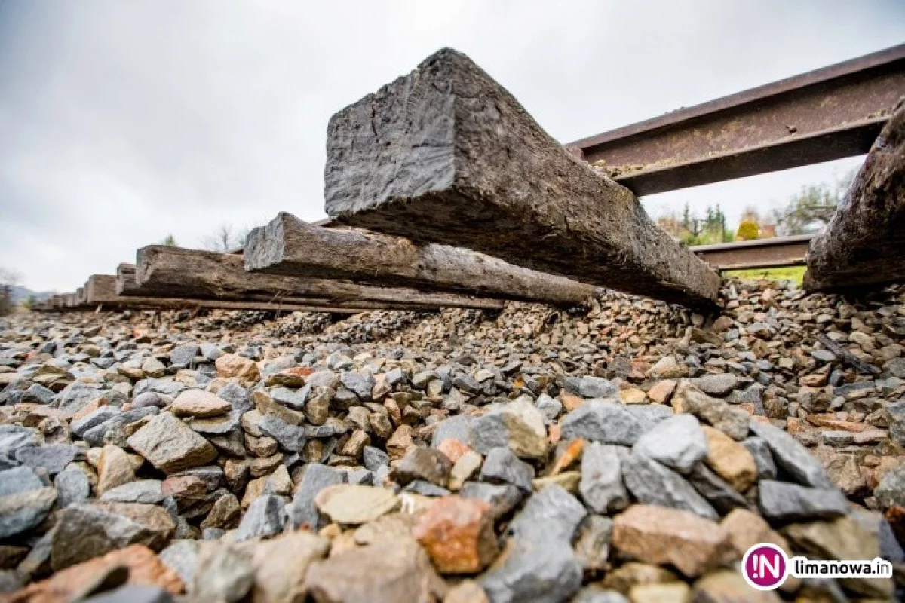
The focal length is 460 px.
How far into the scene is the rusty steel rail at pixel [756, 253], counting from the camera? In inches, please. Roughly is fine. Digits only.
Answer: 84
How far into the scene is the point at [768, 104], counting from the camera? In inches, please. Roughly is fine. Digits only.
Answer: 49
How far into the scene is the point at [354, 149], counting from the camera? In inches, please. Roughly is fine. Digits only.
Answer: 32
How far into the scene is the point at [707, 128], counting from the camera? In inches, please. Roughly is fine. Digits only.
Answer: 52
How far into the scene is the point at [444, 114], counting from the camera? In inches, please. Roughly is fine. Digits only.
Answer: 26
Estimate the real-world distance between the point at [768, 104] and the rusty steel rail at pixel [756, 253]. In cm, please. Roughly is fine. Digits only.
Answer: 109
